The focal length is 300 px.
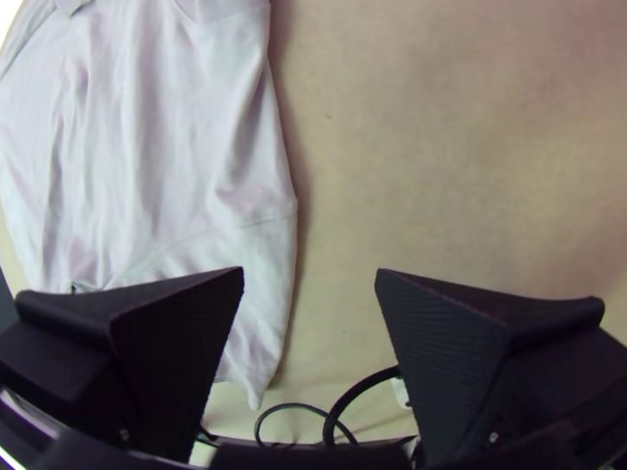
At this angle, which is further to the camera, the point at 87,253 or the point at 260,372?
the point at 87,253

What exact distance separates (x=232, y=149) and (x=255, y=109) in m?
0.03

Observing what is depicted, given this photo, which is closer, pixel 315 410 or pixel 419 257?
pixel 419 257

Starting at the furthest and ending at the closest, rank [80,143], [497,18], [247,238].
[80,143] → [247,238] → [497,18]

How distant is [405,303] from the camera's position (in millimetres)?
100

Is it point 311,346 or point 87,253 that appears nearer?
point 311,346

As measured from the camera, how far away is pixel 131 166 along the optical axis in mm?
206

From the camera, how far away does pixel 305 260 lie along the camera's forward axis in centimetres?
19.5

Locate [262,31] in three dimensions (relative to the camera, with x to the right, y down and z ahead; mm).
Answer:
(-31, -121, 147)

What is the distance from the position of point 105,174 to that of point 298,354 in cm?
22.8

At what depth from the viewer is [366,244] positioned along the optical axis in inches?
7.10

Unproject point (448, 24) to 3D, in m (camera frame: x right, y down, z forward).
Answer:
(0.077, -0.114, 0.123)

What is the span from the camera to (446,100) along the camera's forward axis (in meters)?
0.14

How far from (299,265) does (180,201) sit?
0.10m

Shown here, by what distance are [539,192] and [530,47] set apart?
88mm

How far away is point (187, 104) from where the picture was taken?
0.18m

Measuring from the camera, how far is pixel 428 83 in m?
0.14

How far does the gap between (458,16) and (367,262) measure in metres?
0.16

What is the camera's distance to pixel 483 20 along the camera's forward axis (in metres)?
0.12

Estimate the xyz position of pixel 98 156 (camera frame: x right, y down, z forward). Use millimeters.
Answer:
(-196, -66, 215)

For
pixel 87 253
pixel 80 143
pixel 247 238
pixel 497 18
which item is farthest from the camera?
pixel 87 253

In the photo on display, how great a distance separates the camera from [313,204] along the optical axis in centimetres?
18.0

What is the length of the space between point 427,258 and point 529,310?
0.395 ft
